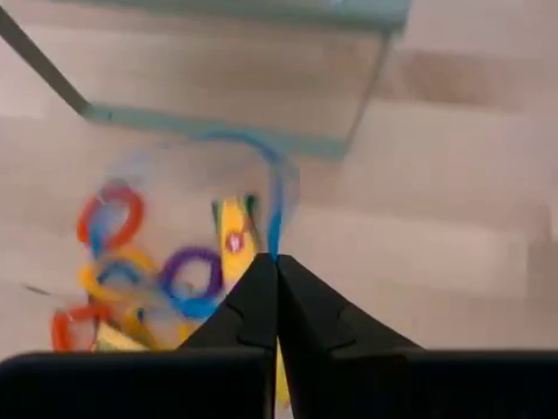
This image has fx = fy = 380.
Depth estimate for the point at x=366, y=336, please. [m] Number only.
0.064

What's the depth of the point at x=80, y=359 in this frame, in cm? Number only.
3.3

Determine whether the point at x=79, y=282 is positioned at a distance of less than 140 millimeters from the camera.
No.

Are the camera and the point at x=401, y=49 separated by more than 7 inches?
Yes.

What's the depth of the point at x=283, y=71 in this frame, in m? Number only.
0.317

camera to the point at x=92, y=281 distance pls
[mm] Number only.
282

